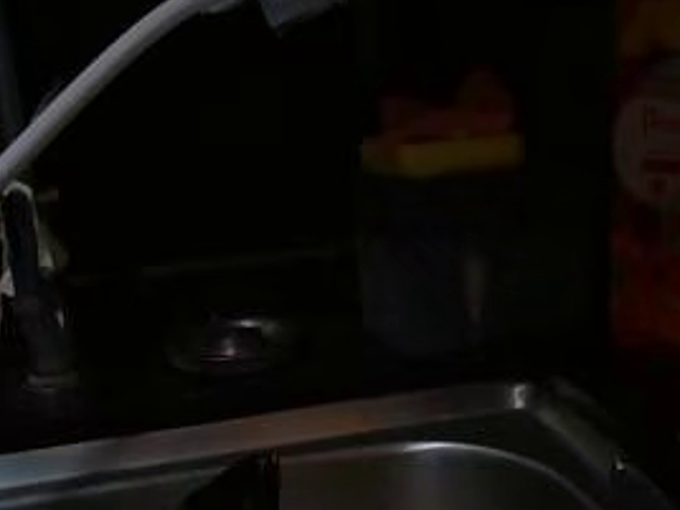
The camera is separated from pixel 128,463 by 0.510 metres.
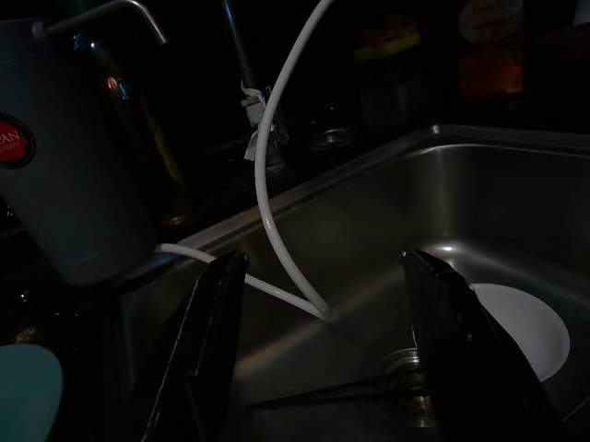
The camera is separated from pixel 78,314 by 0.335 metres.
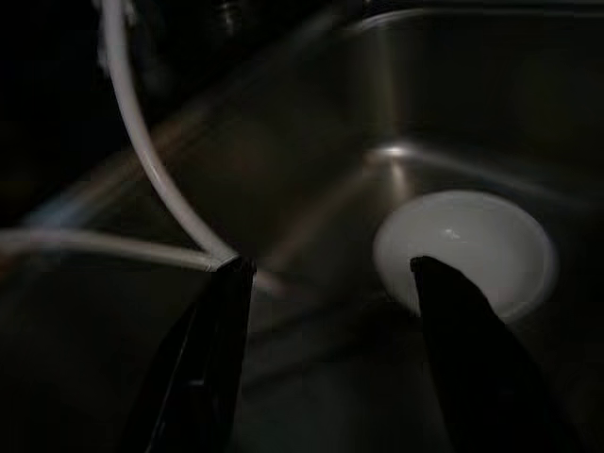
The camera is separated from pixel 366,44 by 0.406 metres.
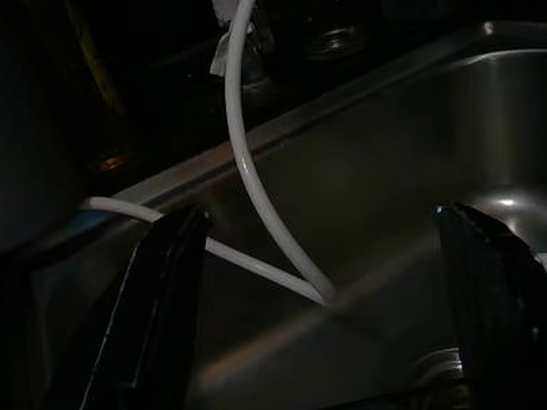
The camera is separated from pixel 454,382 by 0.454 metres.
